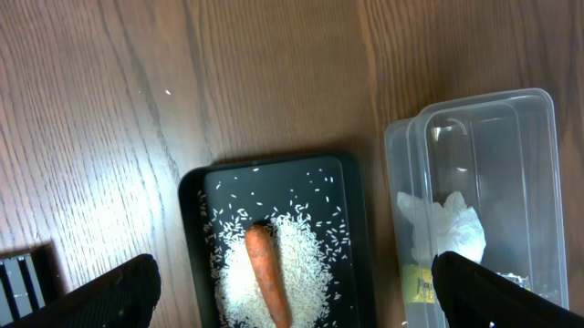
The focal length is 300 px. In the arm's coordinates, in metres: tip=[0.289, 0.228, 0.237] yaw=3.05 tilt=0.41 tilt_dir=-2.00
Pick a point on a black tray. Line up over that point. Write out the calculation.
Black tray: at (280, 177)
Going straight down, the gripper lands at: (262, 178)
Offset right in the image: about 0.021 m
Offset up in the image: about 0.001 m
Image right, in the arm's axes = (cos(yaw), sin(yaw)) = (cos(3.05), sin(3.05)) = (-0.996, 0.091)
Image up, in the arm's axes = (-sin(yaw), cos(yaw)) = (-0.091, -0.996)
Move = offset right * image right + offset up * image up = 0.021 * (-0.996, 0.091) + 0.001 * (-0.091, -0.996) = (-0.021, 0.001) m
Target = tip + move = (0.289, 0.228) + (-0.021, 0.001) = (0.268, 0.229) m
Distance to move = sqrt((-0.021)^2 + 0.001^2) = 0.021 m
Lined up before moving (within 0.02 m)? 0.021 >= 0.02, so no
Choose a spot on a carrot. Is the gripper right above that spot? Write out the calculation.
Carrot: at (258, 242)
Going straight down, the gripper lands at: (262, 178)
Offset right in the image: about -0.004 m
Offset up in the image: about -0.068 m
Image right, in the arm's axes = (cos(yaw), sin(yaw)) = (cos(3.05), sin(3.05)) = (-0.996, 0.091)
Image up, in the arm's axes = (-sin(yaw), cos(yaw)) = (-0.091, -0.996)
Move = offset right * image right + offset up * image up = -0.004 * (-0.996, 0.091) + (-0.068) * (-0.091, -0.996) = (0.010, 0.067) m
Target = tip + move = (0.289, 0.228) + (0.010, 0.067) = (0.299, 0.295) m
Distance to move = sqrt(0.010^2 + 0.067^2) = 0.068 m
Lined up (within 0.02 m)? 0.068 >= 0.02, so no
